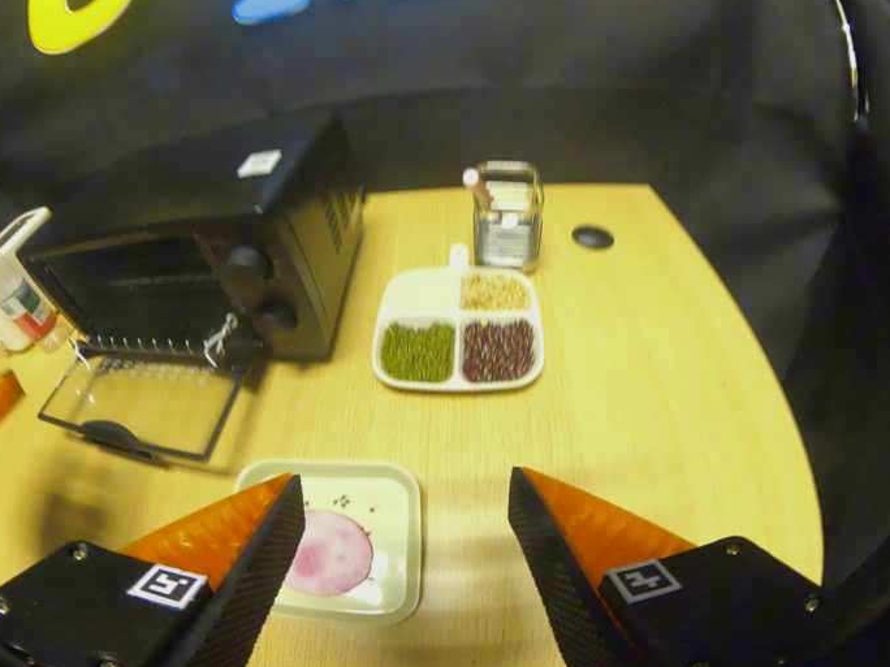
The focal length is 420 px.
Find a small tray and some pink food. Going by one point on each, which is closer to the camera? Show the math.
Small tray: pixel (424, 291), depth ≈ 42.7 cm
Pink food: pixel (337, 554), depth ≈ 24.3 cm
Compare the depths: 24.3 < 42.7
Answer: pink food
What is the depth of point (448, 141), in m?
0.53
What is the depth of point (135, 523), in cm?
27.1
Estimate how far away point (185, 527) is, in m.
0.10
